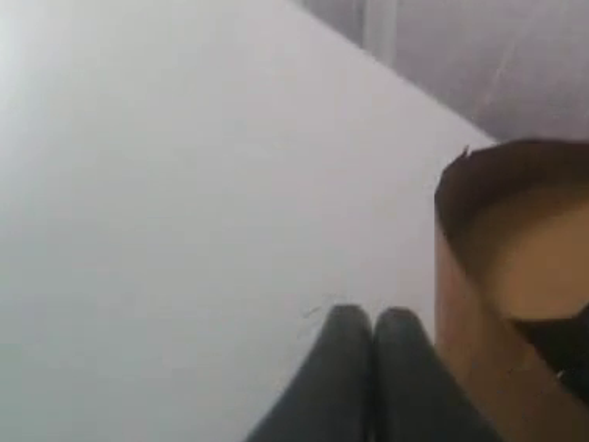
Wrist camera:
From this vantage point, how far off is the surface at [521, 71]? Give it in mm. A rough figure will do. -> 786 mm
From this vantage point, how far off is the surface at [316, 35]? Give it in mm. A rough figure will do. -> 848 mm
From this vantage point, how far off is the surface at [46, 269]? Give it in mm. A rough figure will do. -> 599 mm
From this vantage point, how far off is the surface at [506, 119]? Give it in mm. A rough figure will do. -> 838 mm
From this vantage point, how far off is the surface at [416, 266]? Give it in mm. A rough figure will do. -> 594 mm
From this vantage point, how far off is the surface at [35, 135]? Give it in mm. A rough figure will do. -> 717 mm
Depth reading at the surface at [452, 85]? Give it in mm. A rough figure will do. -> 892 mm
